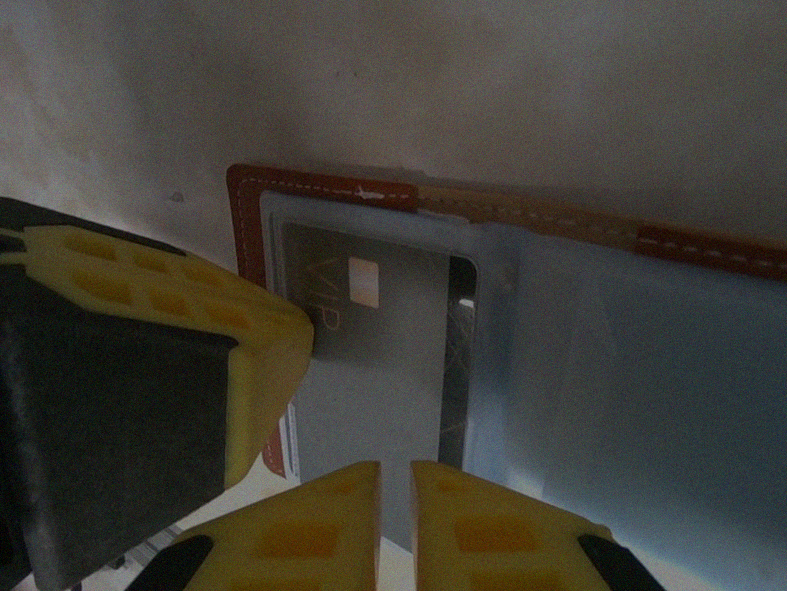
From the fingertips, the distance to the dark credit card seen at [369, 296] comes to 1.6in.
